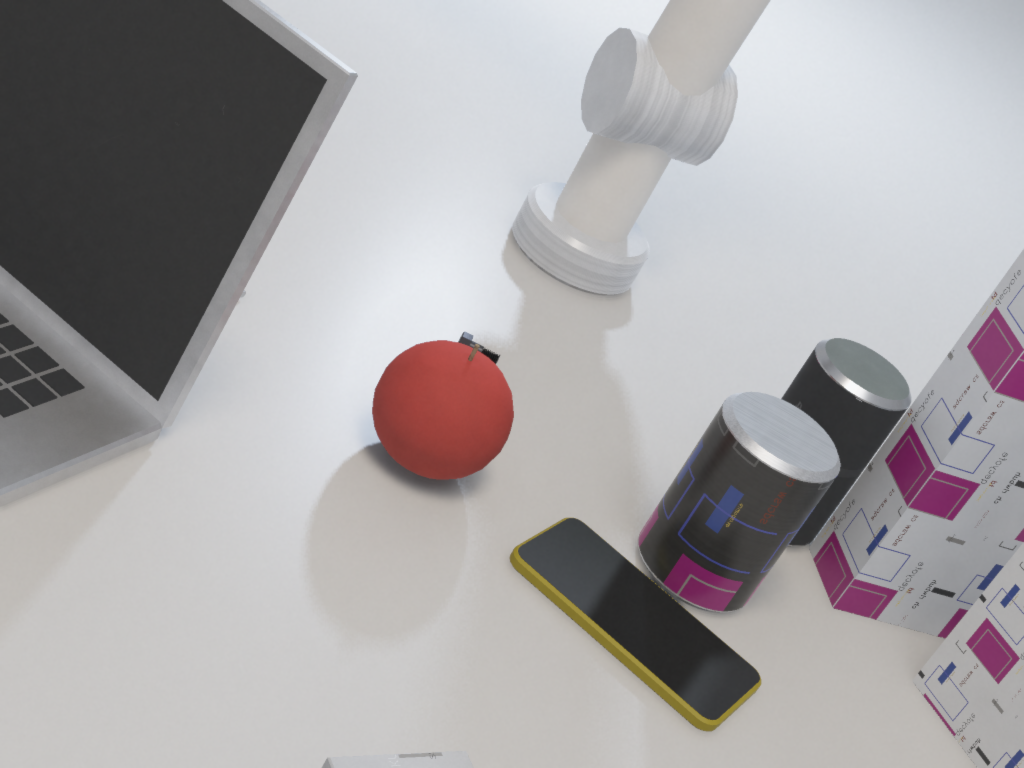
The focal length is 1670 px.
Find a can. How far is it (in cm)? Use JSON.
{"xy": [738, 501], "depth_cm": 90.9}
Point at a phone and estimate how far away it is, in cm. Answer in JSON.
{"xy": [637, 622], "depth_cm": 90.1}
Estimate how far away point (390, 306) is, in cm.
106.6
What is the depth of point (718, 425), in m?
0.918
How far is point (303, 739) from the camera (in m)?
0.739
